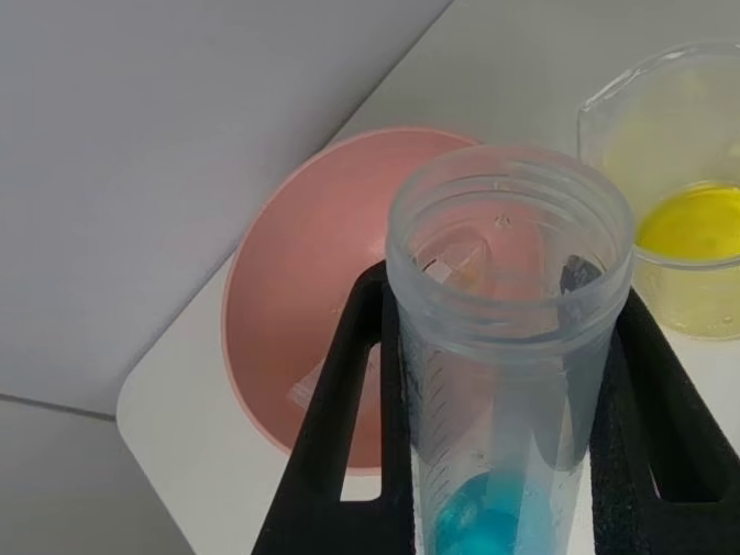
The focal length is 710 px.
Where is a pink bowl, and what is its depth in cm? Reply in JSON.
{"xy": [315, 241], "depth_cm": 34.8}
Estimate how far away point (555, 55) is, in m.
0.379
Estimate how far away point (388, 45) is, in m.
0.404
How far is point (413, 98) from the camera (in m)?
0.407
